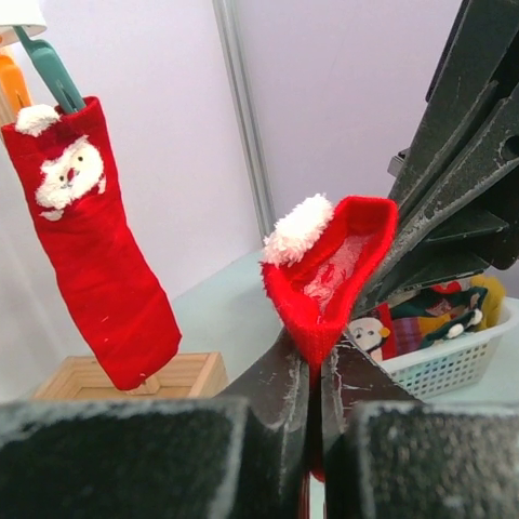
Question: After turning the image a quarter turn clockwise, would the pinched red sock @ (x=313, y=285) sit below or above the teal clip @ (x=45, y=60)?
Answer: below

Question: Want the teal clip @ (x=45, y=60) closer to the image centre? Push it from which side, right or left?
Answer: left

